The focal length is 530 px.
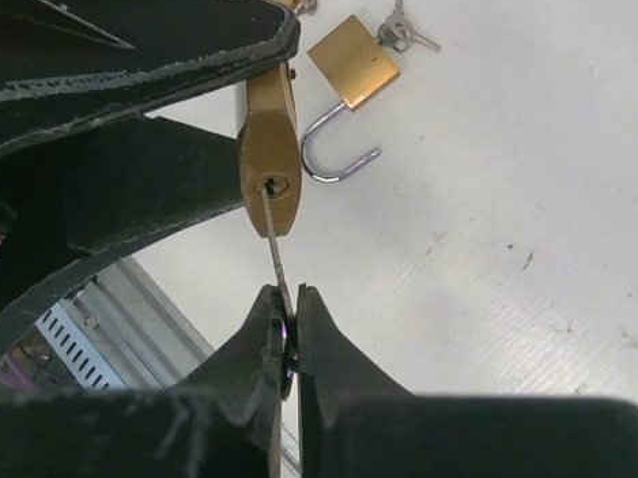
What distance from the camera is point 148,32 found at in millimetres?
120

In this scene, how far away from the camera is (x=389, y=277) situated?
430mm

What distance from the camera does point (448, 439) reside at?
0.033 meters

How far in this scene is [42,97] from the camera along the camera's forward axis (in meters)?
0.107

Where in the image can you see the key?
(275, 245)

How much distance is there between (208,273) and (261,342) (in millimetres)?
384

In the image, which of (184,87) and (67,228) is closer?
(184,87)

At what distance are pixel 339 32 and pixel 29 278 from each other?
13.95 inches

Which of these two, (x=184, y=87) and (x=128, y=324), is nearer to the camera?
(x=184, y=87)

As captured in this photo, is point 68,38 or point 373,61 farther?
point 373,61

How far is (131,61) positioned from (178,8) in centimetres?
1.9

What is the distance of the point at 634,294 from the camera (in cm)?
38.3

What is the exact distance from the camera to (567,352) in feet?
1.284

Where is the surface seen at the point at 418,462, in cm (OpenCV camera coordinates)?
(0.6, 1.3, 3.2)

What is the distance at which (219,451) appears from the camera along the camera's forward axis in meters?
0.038

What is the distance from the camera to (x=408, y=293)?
0.425 meters

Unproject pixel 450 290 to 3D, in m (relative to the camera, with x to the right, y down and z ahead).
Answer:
(0.102, 0.040, 0.417)

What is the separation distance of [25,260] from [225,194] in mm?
67
